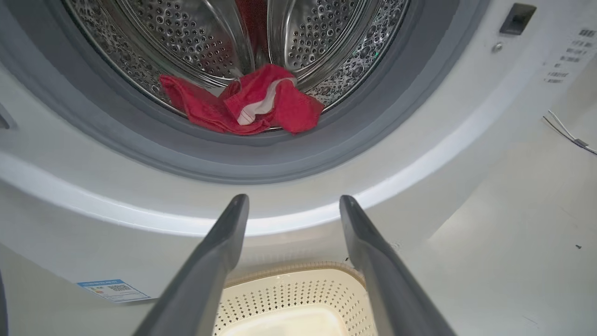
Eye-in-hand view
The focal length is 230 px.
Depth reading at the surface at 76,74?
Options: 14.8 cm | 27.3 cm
14.8 cm
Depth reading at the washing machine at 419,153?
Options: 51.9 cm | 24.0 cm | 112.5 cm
24.0 cm
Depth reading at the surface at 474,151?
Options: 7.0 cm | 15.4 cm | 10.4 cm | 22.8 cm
22.8 cm
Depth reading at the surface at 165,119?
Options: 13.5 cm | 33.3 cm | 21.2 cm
21.2 cm
